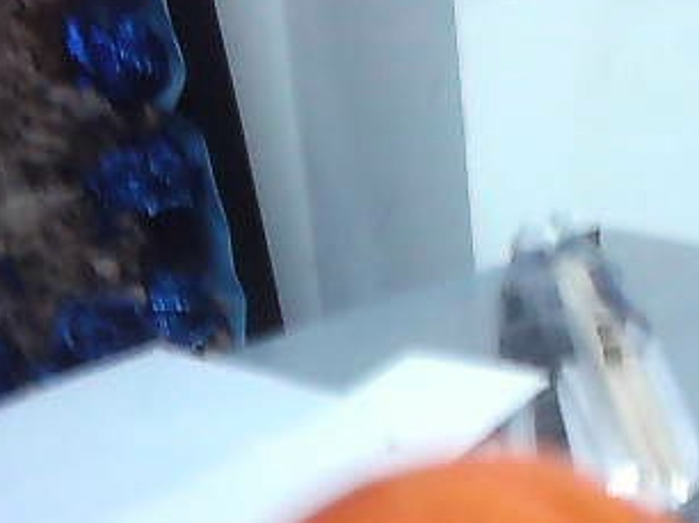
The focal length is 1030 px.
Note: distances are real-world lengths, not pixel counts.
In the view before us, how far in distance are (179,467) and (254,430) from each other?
0.025m

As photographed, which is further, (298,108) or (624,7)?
(298,108)

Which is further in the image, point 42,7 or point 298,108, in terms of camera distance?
point 298,108

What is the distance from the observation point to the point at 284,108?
69.9 centimetres

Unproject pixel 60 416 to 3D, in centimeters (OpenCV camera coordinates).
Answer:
(-8.5, 4.7, 32.7)

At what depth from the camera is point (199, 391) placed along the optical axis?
33.4 cm

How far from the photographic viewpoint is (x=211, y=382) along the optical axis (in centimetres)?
34.0

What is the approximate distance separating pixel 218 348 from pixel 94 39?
0.530ft

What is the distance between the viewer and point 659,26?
0.599m

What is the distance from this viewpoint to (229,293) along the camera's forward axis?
54.1 centimetres

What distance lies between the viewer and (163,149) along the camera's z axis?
0.533 m

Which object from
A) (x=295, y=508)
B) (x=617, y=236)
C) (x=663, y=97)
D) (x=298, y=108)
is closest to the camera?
(x=295, y=508)

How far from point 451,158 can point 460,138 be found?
15 mm

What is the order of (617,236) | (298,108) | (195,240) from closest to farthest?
(617,236) → (195,240) → (298,108)

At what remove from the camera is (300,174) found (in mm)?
714

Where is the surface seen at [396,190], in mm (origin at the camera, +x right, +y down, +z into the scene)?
(28, -42, 616)

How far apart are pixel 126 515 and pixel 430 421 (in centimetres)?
8.1

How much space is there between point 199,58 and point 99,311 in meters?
0.139

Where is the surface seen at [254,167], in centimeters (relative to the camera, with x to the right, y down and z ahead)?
(-6.0, -6.1, 69.8)

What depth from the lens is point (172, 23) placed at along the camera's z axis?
1.796 ft

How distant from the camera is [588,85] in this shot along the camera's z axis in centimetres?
57.9

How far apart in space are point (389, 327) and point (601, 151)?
0.265m

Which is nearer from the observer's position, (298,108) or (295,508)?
(295,508)
